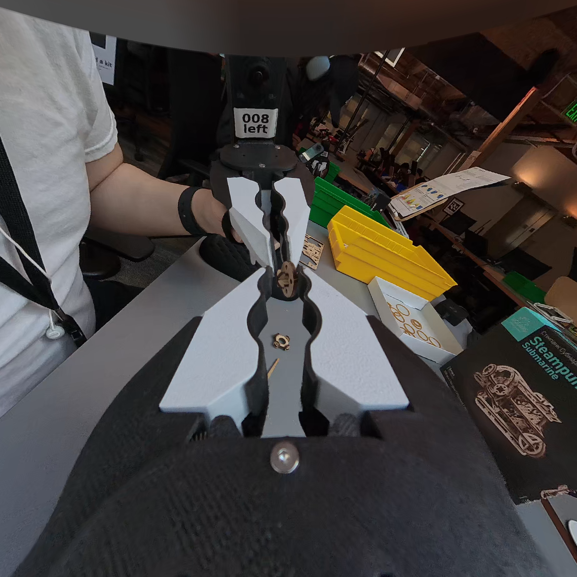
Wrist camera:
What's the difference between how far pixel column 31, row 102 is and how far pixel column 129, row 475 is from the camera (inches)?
by 4.7 inches
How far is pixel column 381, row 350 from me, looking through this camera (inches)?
I'd say 3.1 inches.
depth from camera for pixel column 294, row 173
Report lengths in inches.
The depth is 8.7 inches.
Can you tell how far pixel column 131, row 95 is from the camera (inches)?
It's 77.3 inches away.
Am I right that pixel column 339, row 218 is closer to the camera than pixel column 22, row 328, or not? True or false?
False
